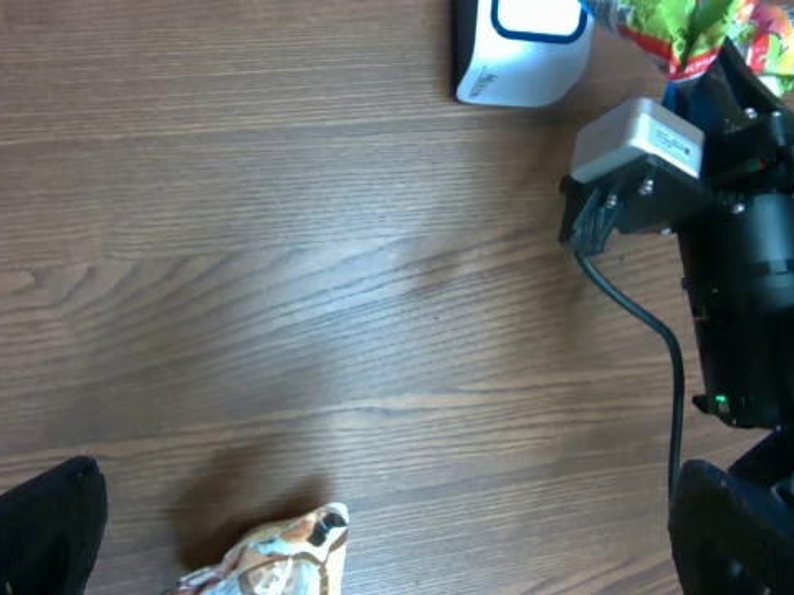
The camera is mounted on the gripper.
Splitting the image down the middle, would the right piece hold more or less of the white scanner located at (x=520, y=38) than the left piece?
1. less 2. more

2.

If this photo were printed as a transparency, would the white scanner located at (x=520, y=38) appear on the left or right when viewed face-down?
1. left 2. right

1.

